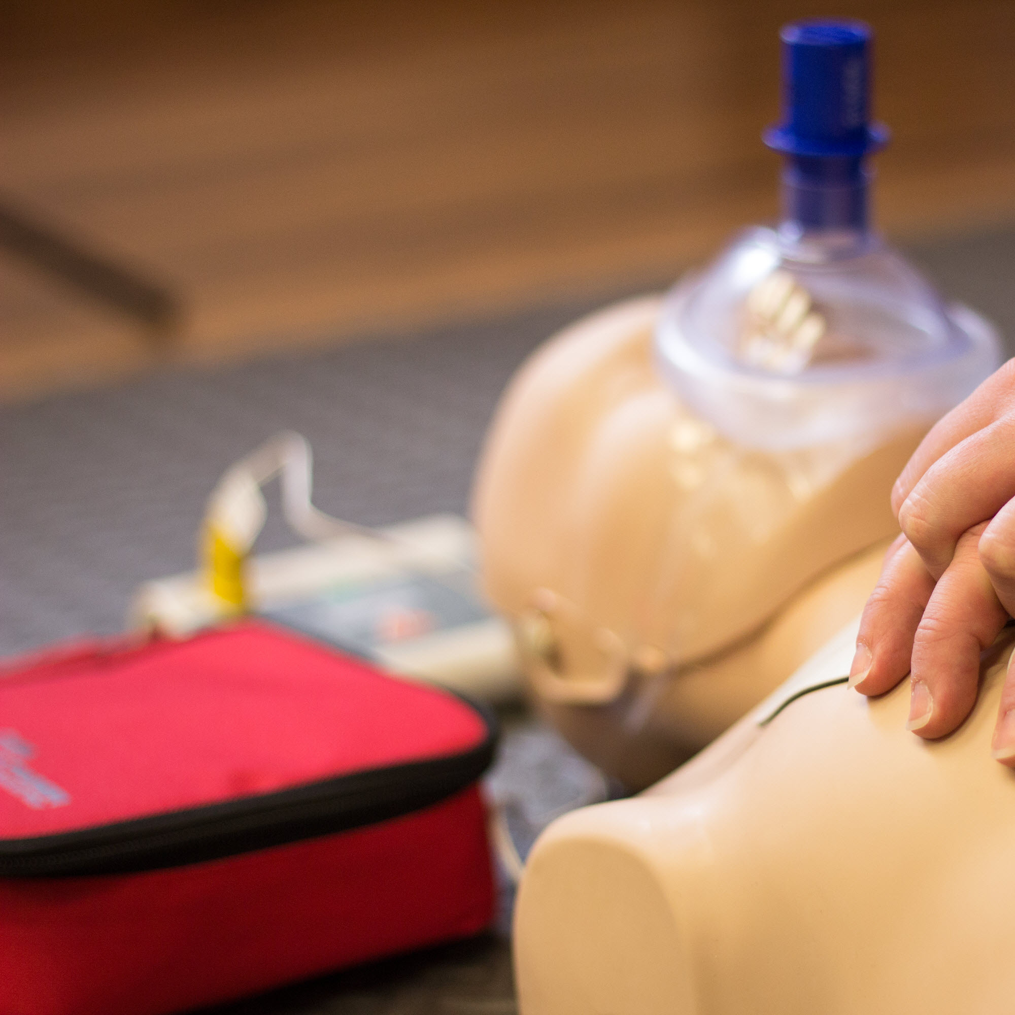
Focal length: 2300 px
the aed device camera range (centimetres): 137
